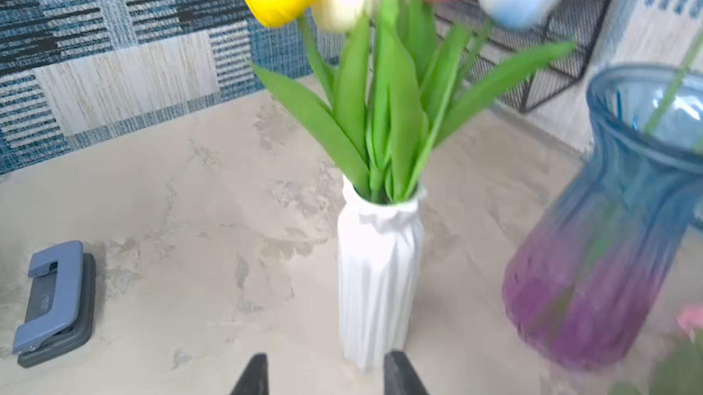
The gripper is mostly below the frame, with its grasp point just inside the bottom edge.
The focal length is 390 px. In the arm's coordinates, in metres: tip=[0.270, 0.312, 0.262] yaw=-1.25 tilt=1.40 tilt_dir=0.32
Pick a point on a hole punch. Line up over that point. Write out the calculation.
Hole punch: pixel (55, 301)
Going straight down, the gripper lands: below the picture
Offset right in the picture ~ -0.255 m
Offset up in the picture ~ 0.170 m
Picture right, in the arm's axes = (cos(yaw), sin(yaw)) = (cos(-1.25), sin(-1.25)) = (0.315, -0.949)
Picture up, in the arm's axes = (-sin(yaw), cos(yaw)) = (0.949, 0.315)
Move = offset right * picture right + offset up * picture up = -0.255 * (0.315, -0.949) + 0.170 * (0.949, 0.315) = (0.081, 0.296) m
Target = tip + move = (0.270, 0.312) + (0.081, 0.296) = (0.351, 0.608) m
Length of the move = sqrt(0.081**2 + 0.296**2) = 0.307 m
Lined up before the move (within 0.02 m)? 0.307 >= 0.02, so no
